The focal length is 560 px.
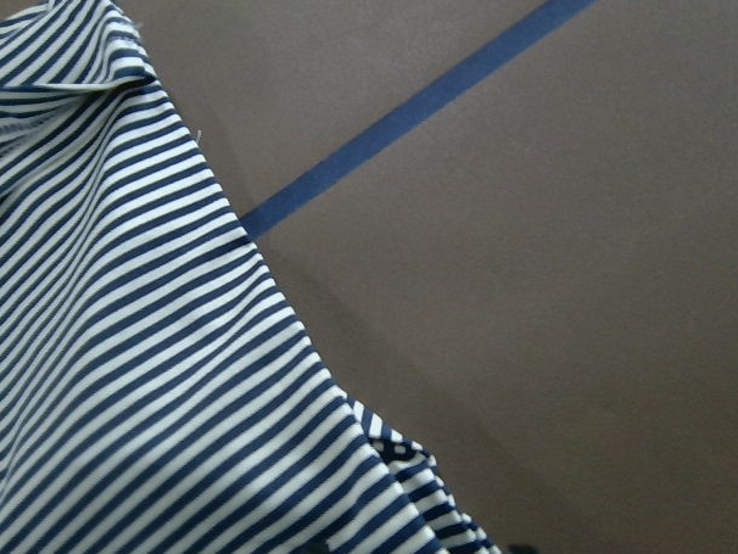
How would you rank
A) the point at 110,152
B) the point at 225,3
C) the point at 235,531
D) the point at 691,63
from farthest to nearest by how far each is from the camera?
the point at 225,3, the point at 110,152, the point at 691,63, the point at 235,531

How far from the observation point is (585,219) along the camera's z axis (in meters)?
0.173

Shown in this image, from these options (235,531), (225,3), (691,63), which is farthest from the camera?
(225,3)

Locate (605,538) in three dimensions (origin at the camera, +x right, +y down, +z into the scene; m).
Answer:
(0.065, 0.072, 0.154)

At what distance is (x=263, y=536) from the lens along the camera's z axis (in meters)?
0.153

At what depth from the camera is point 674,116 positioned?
173 millimetres

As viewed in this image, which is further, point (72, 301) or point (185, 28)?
point (185, 28)

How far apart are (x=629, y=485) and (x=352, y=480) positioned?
76mm

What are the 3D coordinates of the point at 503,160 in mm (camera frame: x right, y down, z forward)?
(44, -38, 183)

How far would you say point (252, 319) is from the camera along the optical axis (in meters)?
0.176

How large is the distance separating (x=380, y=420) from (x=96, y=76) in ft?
0.523

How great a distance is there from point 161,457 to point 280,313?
5.2 cm

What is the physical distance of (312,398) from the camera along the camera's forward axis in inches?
6.39

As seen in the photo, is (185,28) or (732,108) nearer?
(732,108)

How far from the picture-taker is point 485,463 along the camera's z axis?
6.51 inches

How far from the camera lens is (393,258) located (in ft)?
0.605

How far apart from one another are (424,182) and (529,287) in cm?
4.9

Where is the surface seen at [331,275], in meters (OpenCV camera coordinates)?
(-0.012, 0.000, 0.188)

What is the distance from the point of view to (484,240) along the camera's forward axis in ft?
0.586

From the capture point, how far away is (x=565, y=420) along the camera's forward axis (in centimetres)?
16.3

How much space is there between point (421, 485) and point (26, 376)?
0.432 ft

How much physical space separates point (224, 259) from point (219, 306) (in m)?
0.016

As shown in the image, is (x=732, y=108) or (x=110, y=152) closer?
(x=732, y=108)
